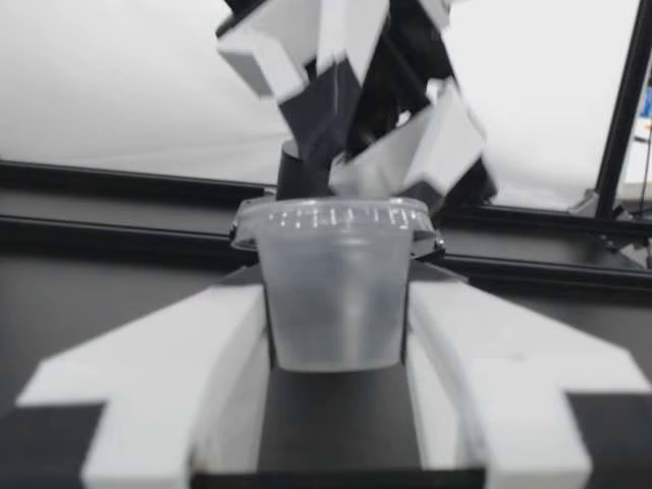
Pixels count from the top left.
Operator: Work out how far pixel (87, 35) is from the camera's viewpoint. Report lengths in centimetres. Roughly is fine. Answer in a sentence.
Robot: From where the picture was taken, pixel (87, 35) is about 78 cm away.
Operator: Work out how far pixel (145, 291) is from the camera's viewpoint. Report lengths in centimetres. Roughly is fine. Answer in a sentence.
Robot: From where the picture was taken, pixel (145, 291) is about 51 cm away.
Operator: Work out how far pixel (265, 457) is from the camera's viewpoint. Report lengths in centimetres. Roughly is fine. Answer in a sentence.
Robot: From where the picture was taken, pixel (265, 457) is about 35 cm away.
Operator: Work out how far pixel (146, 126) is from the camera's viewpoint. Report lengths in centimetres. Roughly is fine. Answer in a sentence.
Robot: From where the picture was taken, pixel (146, 126) is about 85 cm away.
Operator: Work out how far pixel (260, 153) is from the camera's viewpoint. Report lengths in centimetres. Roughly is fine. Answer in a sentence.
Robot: From where the picture was taken, pixel (260, 153) is about 92 cm away.
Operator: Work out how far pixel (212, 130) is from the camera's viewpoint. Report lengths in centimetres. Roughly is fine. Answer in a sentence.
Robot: From where the picture was taken, pixel (212, 130) is about 88 cm away.
